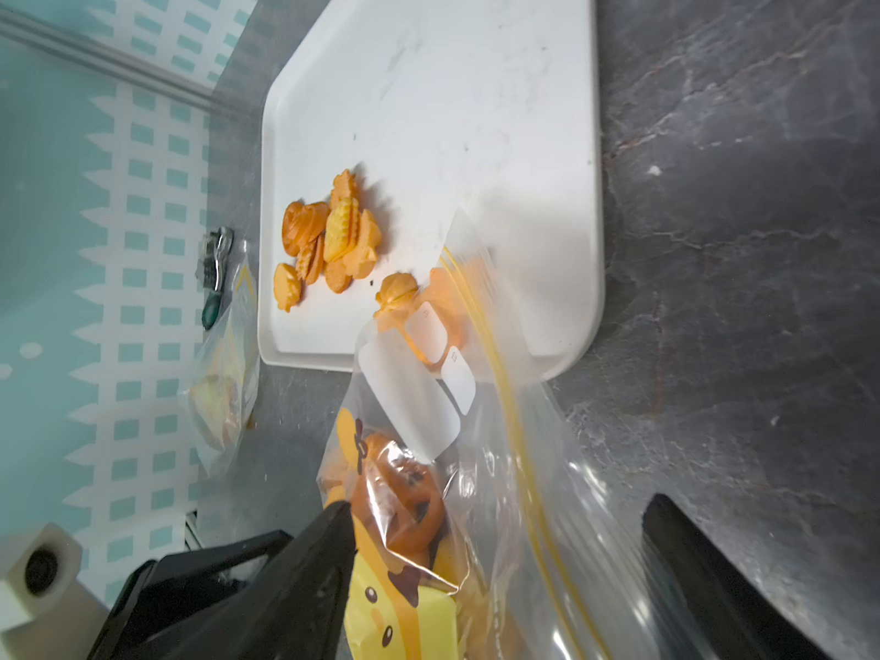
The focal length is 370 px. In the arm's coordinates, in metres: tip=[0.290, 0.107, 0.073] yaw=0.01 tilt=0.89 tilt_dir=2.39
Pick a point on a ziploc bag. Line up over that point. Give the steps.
Ziploc bag: at (499, 567)
Where the gripper would land: (609, 474)
Error right in the image ≈ -0.038 m
Error up in the image ≈ -0.039 m
Image right, in the arm's axes = (cos(yaw), sin(yaw)) = (cos(0.01), sin(0.01)) = (1.000, 0.010)
Image up, in the arm's axes = (-sin(yaw), cos(yaw)) = (-0.010, 1.000)
Move = error right × image right + error up × image up = -0.038 × (1.000, 0.010) + (-0.039) × (-0.010, 1.000) = (-0.038, -0.039) m
Goal = tip + move = (0.290, 0.107) + (-0.038, -0.039) = (0.252, 0.068) m
Length of the move = √((-0.038)² + (-0.039)²) = 0.054 m
Lined up to begin with (within 0.02 m)? 0.054 ≥ 0.02, so no
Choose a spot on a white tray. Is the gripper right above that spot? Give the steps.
White tray: at (444, 94)
Where the gripper would land: (609, 474)
Error right in the image ≈ -0.090 m
Error up in the image ≈ 0.184 m
Image right, in the arm's axes = (cos(yaw), sin(yaw)) = (cos(0.01), sin(0.01)) = (1.000, 0.010)
Image up, in the arm's axes = (-sin(yaw), cos(yaw)) = (-0.010, 1.000)
Move = error right × image right + error up × image up = -0.090 × (1.000, 0.010) + 0.184 × (-0.010, 1.000) = (-0.092, 0.183) m
Goal = tip + move = (0.290, 0.107) + (-0.092, 0.183) = (0.198, 0.290) m
Length of the move = √((-0.092)² + 0.183²) = 0.205 m
Lined up (within 0.02 m)? 0.205 ≥ 0.02, so no
